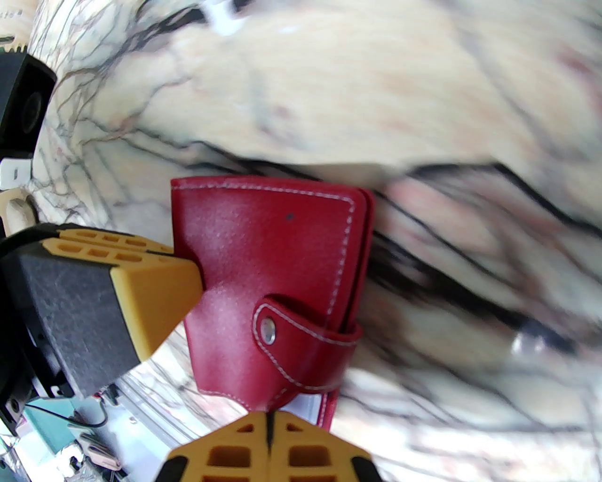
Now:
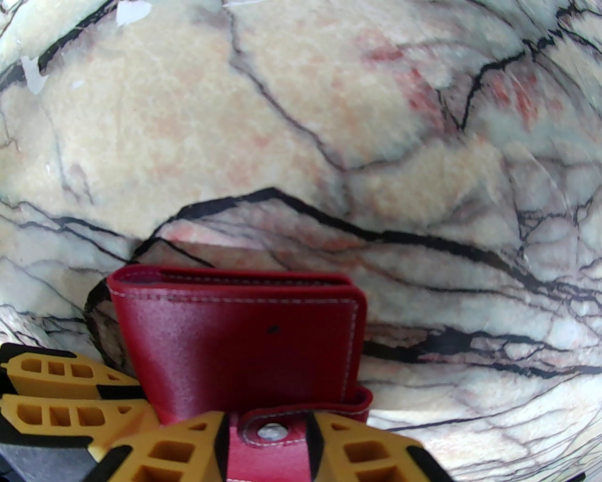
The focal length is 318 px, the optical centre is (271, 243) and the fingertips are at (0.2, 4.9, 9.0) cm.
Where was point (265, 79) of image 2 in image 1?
[486, 60]
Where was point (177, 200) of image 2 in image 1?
[403, 155]
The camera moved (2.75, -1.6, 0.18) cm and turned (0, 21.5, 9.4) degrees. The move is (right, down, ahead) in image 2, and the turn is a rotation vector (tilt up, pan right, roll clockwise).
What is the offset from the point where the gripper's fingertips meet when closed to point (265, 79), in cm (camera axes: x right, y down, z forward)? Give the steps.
Match in image 1: (486, 60)
Lens distortion: too large to triangulate
Depth ≈ 7.3 cm
Right of the camera ≈ -0.2 cm
Down from the camera ≈ -4.2 cm
Offset = (right, down, depth) − fingertips = (-0.2, -4.2, 7.3) − (0.2, 4.9, 9.0) = (-0.4, -9.1, -1.7) cm
Between the fingers? no
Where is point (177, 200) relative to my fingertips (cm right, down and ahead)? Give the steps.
Match in image 1: (403, 155)
Lens distortion: too large to triangulate
Depth ≈ 8.9 cm
Right of the camera = (x − centre x) × depth / focal length = (177 − 271) × 8.9 / 318 = -2.6 cm
Down from the camera = (y − centre y) × depth / focal length = (200 − 243) × 8.9 / 318 = -1.2 cm
Offset = (right, down, depth) − fingertips = (-2.6, -1.2, 8.9) − (0.2, 4.9, 9.0) = (-2.8, -6.1, -0.1) cm
Between the fingers? no
